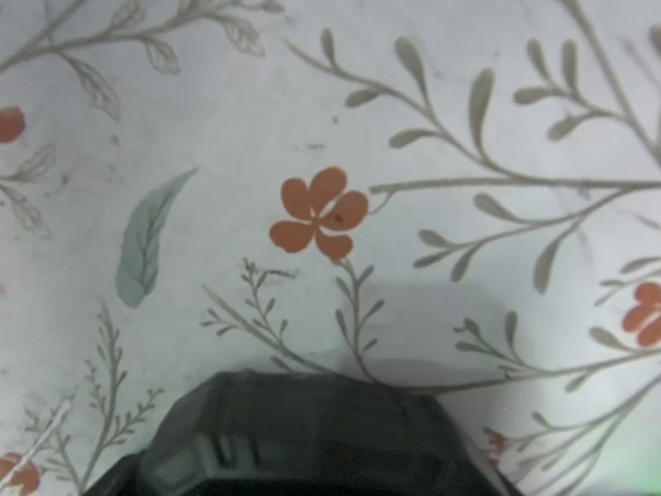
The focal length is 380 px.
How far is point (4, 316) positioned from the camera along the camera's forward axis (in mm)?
85

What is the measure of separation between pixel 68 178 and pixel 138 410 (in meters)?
0.055

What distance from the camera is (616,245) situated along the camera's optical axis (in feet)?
0.298

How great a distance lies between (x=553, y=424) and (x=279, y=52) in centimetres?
10.7

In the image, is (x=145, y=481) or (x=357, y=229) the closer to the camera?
(x=145, y=481)

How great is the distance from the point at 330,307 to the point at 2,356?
82 mm

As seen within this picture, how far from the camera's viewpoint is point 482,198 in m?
0.087

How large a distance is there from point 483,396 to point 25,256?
114 millimetres

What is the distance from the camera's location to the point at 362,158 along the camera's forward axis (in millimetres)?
83

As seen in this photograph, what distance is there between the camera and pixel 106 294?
8.6 centimetres

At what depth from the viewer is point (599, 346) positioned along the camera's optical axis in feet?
0.317

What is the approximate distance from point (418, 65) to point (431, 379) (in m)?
0.067

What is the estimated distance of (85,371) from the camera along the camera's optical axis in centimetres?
9.1

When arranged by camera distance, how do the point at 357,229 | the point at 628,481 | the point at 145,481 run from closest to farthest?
the point at 145,481 < the point at 357,229 < the point at 628,481

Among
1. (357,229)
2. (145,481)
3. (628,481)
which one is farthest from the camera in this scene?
(628,481)

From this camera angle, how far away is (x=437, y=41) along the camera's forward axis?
0.259 ft

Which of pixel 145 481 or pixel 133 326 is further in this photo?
pixel 133 326

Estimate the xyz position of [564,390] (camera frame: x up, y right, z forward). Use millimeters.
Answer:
(-34, 58, 99)

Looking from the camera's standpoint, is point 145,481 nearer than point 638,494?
Yes

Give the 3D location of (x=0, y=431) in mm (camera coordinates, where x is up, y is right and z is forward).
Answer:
(-45, -87, 93)

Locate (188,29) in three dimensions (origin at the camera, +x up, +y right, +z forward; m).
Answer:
(0.040, -0.028, 0.075)

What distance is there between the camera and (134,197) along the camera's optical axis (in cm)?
8.1

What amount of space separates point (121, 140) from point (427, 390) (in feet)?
0.292
